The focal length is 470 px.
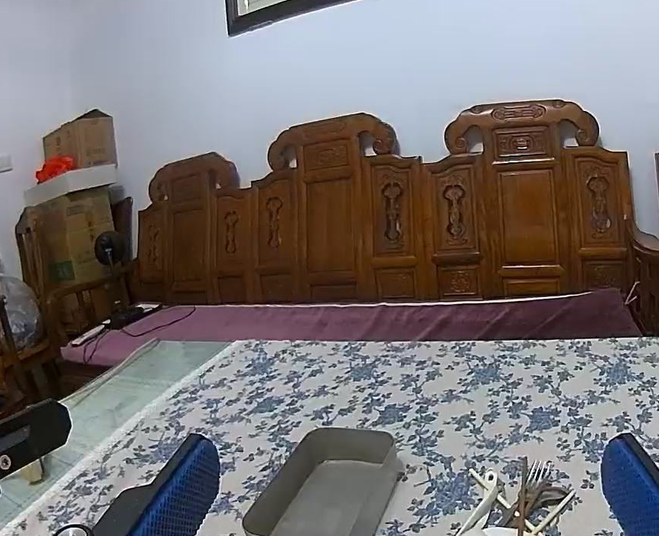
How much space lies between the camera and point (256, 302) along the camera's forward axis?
1902 mm

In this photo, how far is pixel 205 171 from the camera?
6.605 feet

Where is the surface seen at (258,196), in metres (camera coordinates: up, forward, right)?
(0.292, 1.904, -0.294)

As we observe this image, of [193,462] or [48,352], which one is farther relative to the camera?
[48,352]

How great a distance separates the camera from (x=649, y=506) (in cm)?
7.3

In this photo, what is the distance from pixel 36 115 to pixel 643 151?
2.89m

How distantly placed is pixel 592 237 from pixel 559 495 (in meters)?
1.13

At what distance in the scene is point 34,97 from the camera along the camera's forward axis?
85.49 inches

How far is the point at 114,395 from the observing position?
949 millimetres

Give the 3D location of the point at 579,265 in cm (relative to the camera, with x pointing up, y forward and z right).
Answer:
(2.0, 135.7, 79.0)

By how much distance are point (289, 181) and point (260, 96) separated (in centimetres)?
39.2

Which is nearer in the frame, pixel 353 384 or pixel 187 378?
pixel 353 384

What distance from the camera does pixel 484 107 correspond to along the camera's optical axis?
4.880 feet

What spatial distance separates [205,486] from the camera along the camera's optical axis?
0.353 ft

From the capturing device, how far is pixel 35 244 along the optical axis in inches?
74.72

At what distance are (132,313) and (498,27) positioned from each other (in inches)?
73.20

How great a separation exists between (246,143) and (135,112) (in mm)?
741

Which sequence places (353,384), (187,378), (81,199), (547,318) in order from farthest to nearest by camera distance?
(81,199), (547,318), (187,378), (353,384)

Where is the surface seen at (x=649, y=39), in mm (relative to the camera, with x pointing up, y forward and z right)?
(813, 1184, 1026)

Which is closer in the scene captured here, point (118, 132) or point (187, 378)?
point (187, 378)

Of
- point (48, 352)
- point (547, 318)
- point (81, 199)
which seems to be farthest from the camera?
point (81, 199)

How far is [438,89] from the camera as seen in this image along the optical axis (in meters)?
1.55

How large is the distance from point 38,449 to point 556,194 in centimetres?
154.2
